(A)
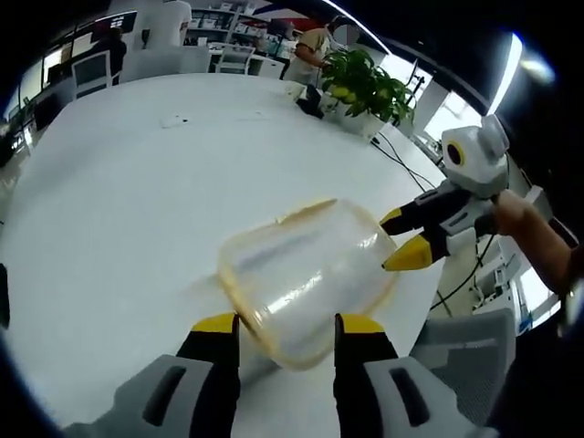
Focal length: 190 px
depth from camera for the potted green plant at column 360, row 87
about 19.3 inches
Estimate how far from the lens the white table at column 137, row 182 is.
about 8.0 inches
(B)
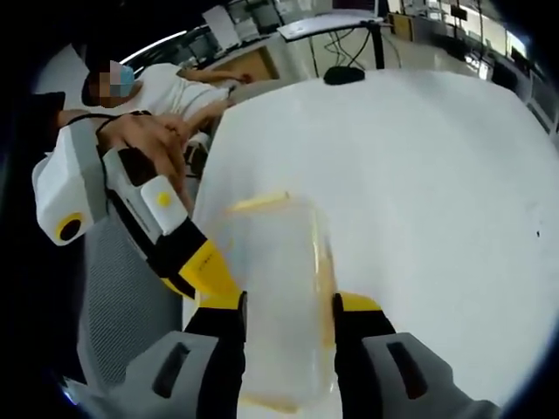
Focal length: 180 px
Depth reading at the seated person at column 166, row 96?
about 22.3 inches
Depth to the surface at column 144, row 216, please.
about 3.1 inches
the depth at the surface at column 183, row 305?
about 8.6 inches
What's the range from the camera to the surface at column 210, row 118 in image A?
about 14.2 inches
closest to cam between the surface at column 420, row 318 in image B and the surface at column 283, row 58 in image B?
the surface at column 420, row 318 in image B
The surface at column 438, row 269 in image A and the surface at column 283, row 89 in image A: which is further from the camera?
the surface at column 283, row 89 in image A
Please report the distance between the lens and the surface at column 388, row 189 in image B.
about 7.8 inches
